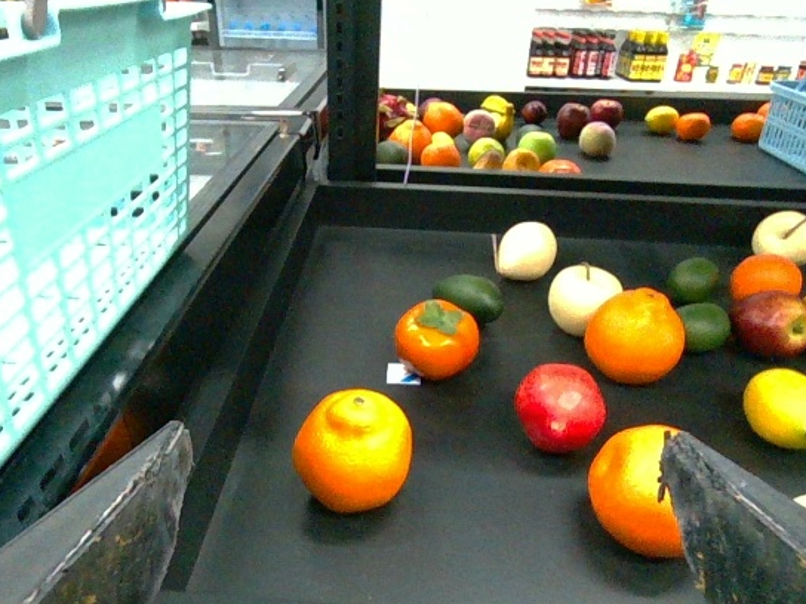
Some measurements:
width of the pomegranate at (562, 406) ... 7.8 centimetres
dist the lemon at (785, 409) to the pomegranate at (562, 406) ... 21.8 centimetres
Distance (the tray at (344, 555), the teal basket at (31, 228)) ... 31.6 centimetres
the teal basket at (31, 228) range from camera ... 31.5 centimetres
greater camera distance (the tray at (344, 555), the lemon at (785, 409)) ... the lemon
